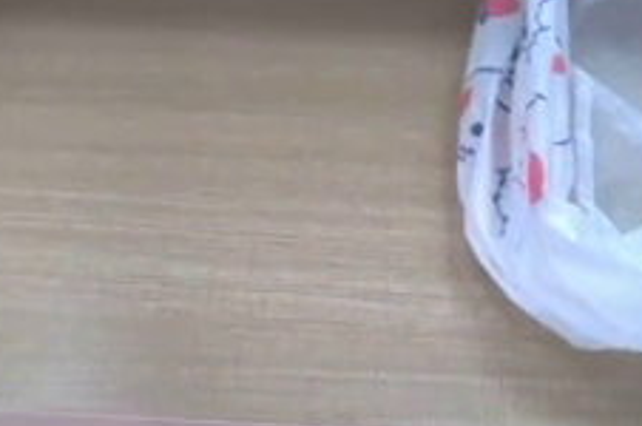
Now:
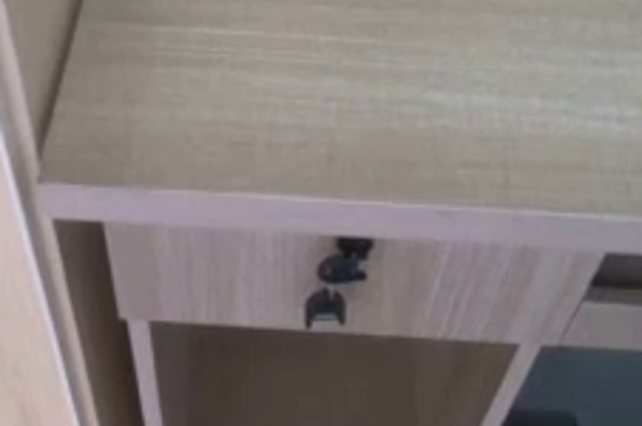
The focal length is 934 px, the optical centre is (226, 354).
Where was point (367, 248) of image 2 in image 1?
out of view
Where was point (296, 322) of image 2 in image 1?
out of view
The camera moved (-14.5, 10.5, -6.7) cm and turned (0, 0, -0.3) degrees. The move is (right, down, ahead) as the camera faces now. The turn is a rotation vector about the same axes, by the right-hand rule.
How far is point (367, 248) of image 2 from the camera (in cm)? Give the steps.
Same point in image 1: out of view, so can't triangulate
Estimated depth ≈ 52.7 cm
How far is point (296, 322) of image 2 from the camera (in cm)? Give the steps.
Same point in image 1: out of view, so can't triangulate
Estimated depth ≈ 60.0 cm
